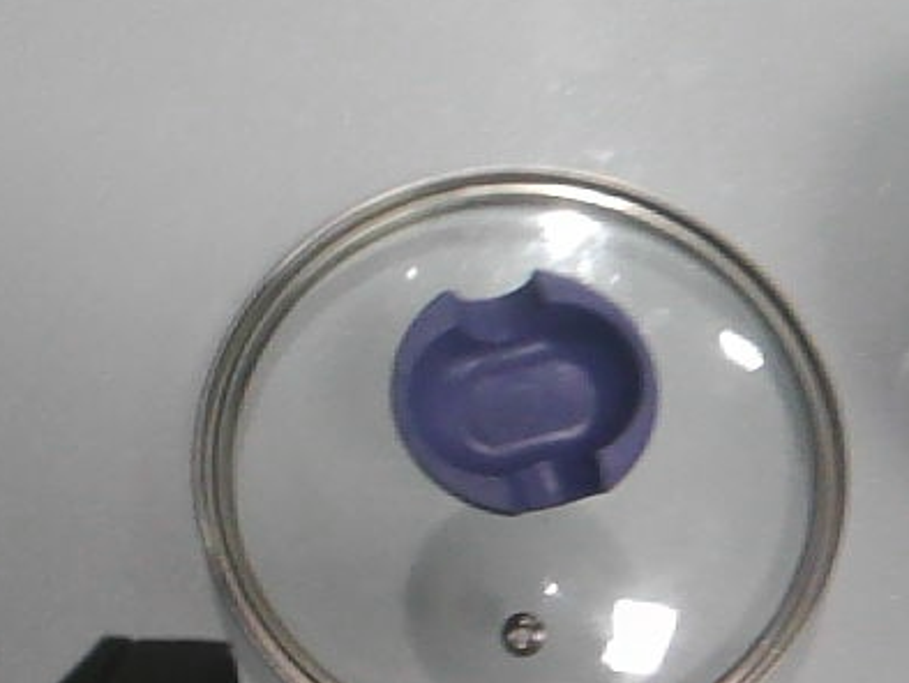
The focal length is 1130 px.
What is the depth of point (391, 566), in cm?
29.8
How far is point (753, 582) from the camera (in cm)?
30.1
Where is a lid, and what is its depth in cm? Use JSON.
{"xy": [520, 437], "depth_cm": 25.8}
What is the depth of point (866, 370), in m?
0.321
